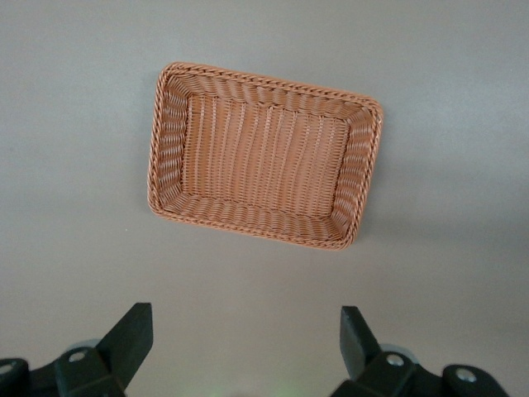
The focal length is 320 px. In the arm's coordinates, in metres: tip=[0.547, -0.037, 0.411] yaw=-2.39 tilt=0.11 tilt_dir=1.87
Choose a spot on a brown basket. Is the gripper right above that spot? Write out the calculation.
Brown basket: pixel (261, 156)
Going straight down, the gripper lands at: (272, 194)
Offset right in the image ≈ -0.017 m
Offset up in the image ≈ 0.067 m
Image right, in the arm's axes = (cos(yaw), sin(yaw)) = (cos(-2.39), sin(-2.39)) = (-0.731, -0.683)
Image up, in the arm's axes = (-sin(yaw), cos(yaw)) = (0.683, -0.731)
Move = offset right × image right + offset up × image up = -0.017 × (-0.731, -0.683) + 0.067 × (0.683, -0.731) = (0.058, -0.037) m
New position = tip + move = (0.547, -0.037) + (0.058, -0.037) = (0.605, -0.074) m
Distance to move = √(0.058² + (-0.037)²) = 0.069 m
Lined up (within 0.02 m)? 0.069 ≥ 0.02, so no
